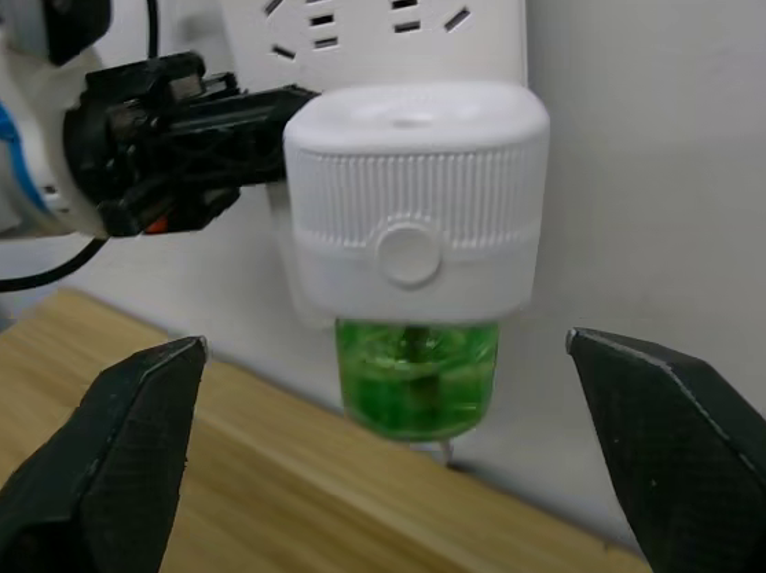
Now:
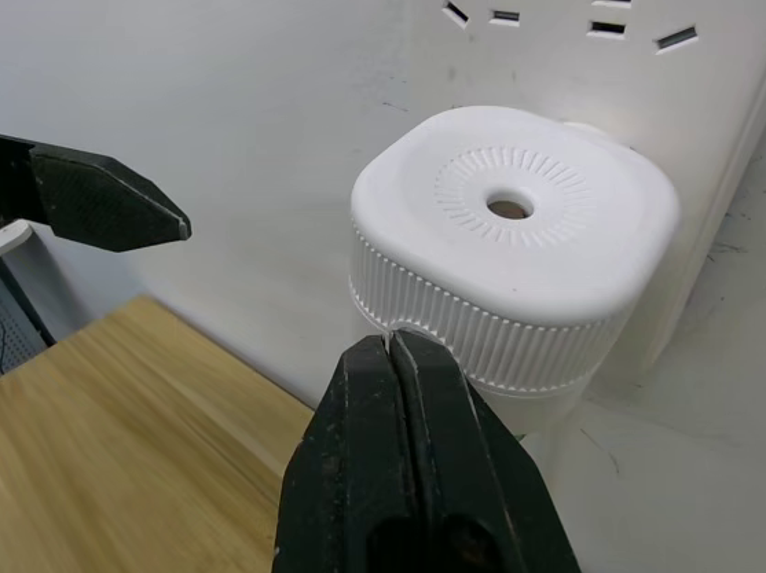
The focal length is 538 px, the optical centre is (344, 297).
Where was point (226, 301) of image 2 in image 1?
[149, 285]
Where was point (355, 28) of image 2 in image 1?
[232, 45]
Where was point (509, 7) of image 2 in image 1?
[327, 34]
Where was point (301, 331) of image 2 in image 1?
[220, 301]
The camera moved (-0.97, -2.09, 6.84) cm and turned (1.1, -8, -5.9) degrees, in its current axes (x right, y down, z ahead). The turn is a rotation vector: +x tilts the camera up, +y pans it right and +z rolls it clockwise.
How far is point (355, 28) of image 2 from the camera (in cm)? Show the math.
Match in image 1: (232, 45)
Lens distortion: small
With the camera's turn undone = (232, 45) rotated by (-1.1, 8, 5.9) degrees = (334, 55)
Parallax in y = 55 - 28 = 27 px
Pixels from centre = 55 - 297 = -242 px
Depth = (focal length * move down - pixels from centre * move ahead) / parallax = (538 * (-2.09) - (-242) * 6.84) / 27 = (-1124.42 - (-1655.28)) / 27 = 530.86 / 27 = 19.7 cm
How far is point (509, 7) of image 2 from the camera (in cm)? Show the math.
Match in image 1: (327, 34)
Lens distortion: small
With the camera's turn undone = (327, 34) rotated by (-1.1, 8, 5.9) degrees = (429, 48)
Parallax in x = 429 - 509 = -80 px
Pixels from centre = 429 - 344 = 85 px
Depth = (focal length * move right - pixels from centre * move ahead) / parallax = (538 * (-0.97) - 85 * 6.84) / (-80) = (-521.86 - 581.4) / (-80) = -1103.26 / (-80) = 13.8 cm
